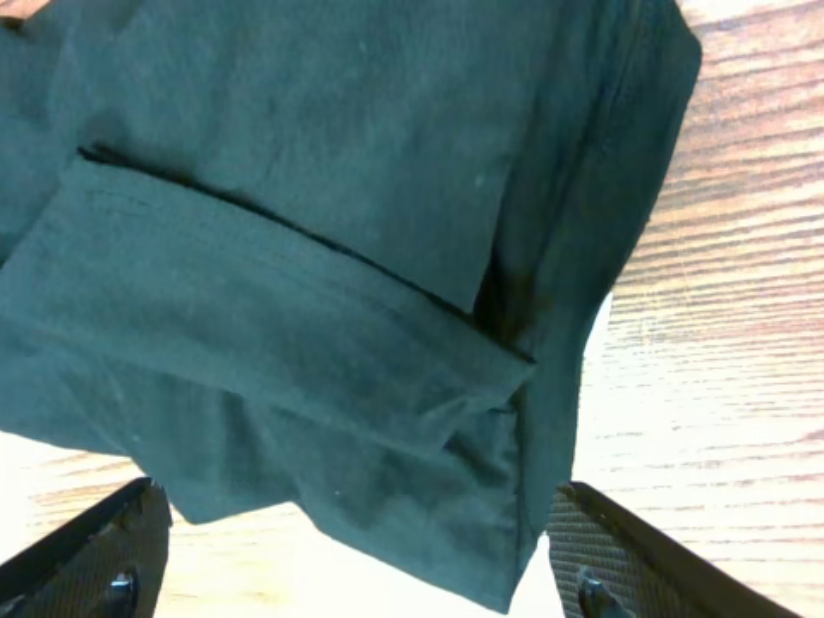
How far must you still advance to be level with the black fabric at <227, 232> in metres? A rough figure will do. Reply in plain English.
About 0.12 metres, forward only.
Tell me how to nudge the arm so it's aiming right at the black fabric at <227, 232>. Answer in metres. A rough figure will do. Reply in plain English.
0.05 metres to the left and 0.01 metres up.
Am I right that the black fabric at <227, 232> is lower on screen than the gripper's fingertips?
No.
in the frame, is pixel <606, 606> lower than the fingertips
Yes.
